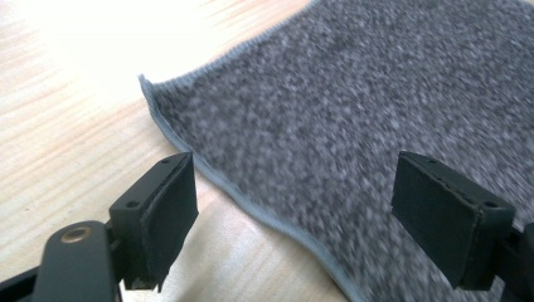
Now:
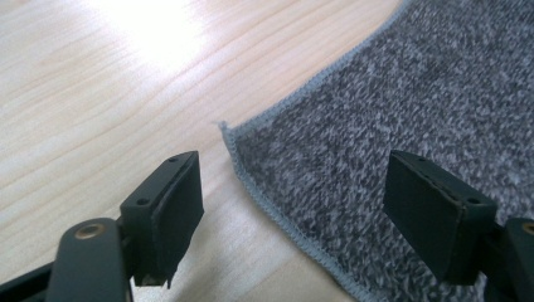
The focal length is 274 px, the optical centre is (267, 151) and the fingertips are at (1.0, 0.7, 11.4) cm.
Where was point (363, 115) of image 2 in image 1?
[275, 77]
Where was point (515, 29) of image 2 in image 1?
[414, 14]
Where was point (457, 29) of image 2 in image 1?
[365, 12]
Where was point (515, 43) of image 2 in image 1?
[413, 24]
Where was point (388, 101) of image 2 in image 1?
[298, 66]
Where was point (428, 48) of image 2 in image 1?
[338, 26]
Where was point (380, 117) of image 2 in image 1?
[290, 79]
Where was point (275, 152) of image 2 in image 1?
[194, 106]
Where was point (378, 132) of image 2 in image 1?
[286, 90]
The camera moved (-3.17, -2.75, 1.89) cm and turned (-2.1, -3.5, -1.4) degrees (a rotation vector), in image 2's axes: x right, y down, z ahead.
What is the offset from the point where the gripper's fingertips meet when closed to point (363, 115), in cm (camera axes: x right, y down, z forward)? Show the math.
Same point in image 1: (275, 77)
Lens distortion: small
Without the rotation = (275, 77) rotated by (2.1, 3.5, 1.4) degrees = (294, 66)
Parallax in x = 294 - 363 = -69 px
Pixels from centre = 294 - 267 = 27 px
Depth = (focal length * move right - pixels from centre * move ahead) / parallax = (274 * (-3.17) - 27 * 1.89) / (-69) = (-868.58 - 51.03) / (-69) = -919.61 / (-69) = 13.3 cm
Right of the camera = (x - centre x) * depth / focal length = (363 - 267) * 13.3 / 274 = 4.7 cm
Down from the camera = (y - centre y) * depth / focal length = (115 - 151) * 13.3 / 274 = -1.7 cm
Offset = (right, down, depth) - fingertips = (4.7, -1.7, 13.3) - (1.0, 0.7, 11.4) = (3.7, -2.4, 1.9) cm
Is that point where the fingertips would close? no
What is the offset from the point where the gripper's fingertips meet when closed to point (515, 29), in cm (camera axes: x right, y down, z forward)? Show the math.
Same point in image 1: (414, 14)
Lens distortion: small
Without the rotation = (414, 14) rotated by (2.1, 3.5, 1.4) degrees = (443, 0)
Parallax in x = 443 - 515 = -72 px
Pixels from centre = 443 - 267 = 176 px
Depth = (focal length * move right - pixels from centre * move ahead) / parallax = (274 * (-3.17) - 176 * 1.89) / (-72) = (-868.58 - 332.64) / (-72) = -1201.22 / (-72) = 16.7 cm
Right of the camera = (x - centre x) * depth / focal length = (515 - 267) * 16.7 / 274 = 15.1 cm
Down from the camera = (y - centre y) * depth / focal length = (29 - 151) * 16.7 / 274 = -7.4 cm
Offset = (right, down, depth) - fingertips = (15.1, -7.4, 16.7) - (1.0, 0.7, 11.4) = (14.1, -8.1, 5.3) cm
Is that point where the fingertips would close? no
